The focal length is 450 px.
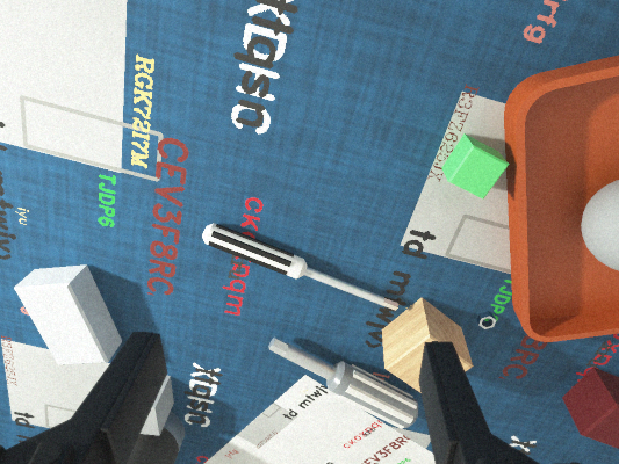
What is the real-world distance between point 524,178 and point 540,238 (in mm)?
51

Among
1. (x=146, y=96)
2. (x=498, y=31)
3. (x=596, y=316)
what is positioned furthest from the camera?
(x=596, y=316)

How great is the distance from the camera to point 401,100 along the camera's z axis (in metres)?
0.22

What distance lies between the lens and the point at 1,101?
0.801 feet

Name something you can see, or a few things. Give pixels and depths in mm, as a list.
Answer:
- nut [486, 324]: 283 mm
- cube [412, 336]: 260 mm
- tray [581, 162]: 227 mm
- block [474, 166]: 215 mm
- screwdriver [279, 260]: 261 mm

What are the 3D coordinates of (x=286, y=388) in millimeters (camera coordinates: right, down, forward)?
(-17, 115, 329)

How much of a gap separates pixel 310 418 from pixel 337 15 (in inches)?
10.93

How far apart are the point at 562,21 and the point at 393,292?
0.17m

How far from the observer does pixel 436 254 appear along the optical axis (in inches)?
10.41

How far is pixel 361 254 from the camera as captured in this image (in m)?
0.27

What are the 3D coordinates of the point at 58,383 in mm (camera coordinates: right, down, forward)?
(-190, 115, 347)

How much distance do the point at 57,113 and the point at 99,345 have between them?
0.14 m

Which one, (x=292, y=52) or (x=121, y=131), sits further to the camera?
(x=121, y=131)

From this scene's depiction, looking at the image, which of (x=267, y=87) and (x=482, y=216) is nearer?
(x=267, y=87)

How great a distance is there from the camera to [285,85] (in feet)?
0.74

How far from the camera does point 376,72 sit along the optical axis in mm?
219

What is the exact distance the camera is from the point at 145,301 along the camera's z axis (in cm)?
30.1

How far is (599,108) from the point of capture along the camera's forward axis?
21.4 cm
